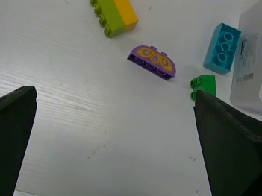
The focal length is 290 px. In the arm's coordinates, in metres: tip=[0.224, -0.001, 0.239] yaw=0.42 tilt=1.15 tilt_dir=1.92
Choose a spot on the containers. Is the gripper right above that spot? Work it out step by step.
Containers: pixel (251, 50)
Going straight down, the gripper lands at: (91, 122)
Gap right in the picture ≈ 0.199 m
Gap up in the picture ≈ 0.092 m
Picture right, in the arm's axes = (cos(yaw), sin(yaw)) = (cos(0.42), sin(0.42)) = (0.913, 0.408)
Picture up, in the arm's axes = (-sin(yaw), cos(yaw)) = (-0.408, 0.913)
Move = gap right * picture right + gap up * picture up = 0.199 * (0.913, 0.408) + 0.092 * (-0.408, 0.913) = (0.144, 0.165) m
Goal = tip + move = (0.224, -0.001) + (0.144, 0.165) = (0.368, 0.164) m
Distance to move = sqrt(0.144^2 + 0.165^2) = 0.219 m
Lined up (within 0.02 m)? 0.219 >= 0.02, so no
